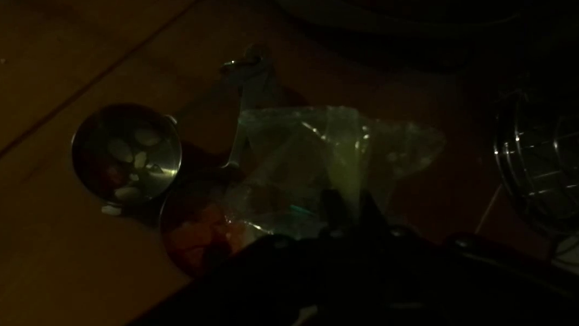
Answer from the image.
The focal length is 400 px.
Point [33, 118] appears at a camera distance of 9.4 inches.
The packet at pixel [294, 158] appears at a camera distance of 6.8 inches.
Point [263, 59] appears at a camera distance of 10.7 inches.
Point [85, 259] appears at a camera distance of 9.2 inches.
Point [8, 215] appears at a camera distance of 8.8 inches.
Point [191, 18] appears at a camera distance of 11.8 inches.
